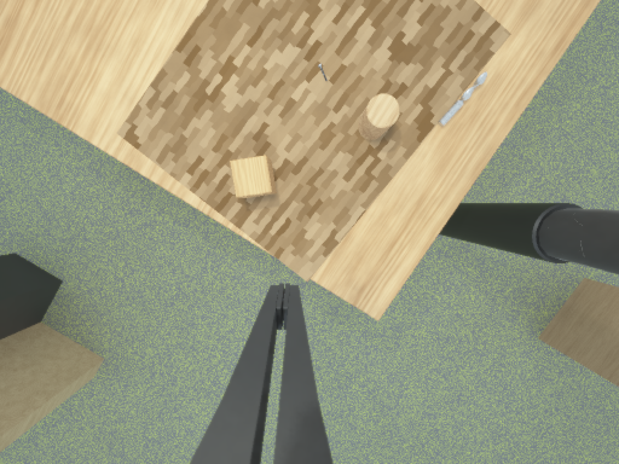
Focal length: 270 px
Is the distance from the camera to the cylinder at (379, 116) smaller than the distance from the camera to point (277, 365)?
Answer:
yep
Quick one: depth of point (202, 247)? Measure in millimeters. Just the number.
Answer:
1257
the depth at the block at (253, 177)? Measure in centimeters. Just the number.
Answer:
35.5
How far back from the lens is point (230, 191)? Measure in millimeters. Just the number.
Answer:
407
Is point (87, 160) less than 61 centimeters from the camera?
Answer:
nope
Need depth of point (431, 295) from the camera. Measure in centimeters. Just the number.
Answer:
127.1
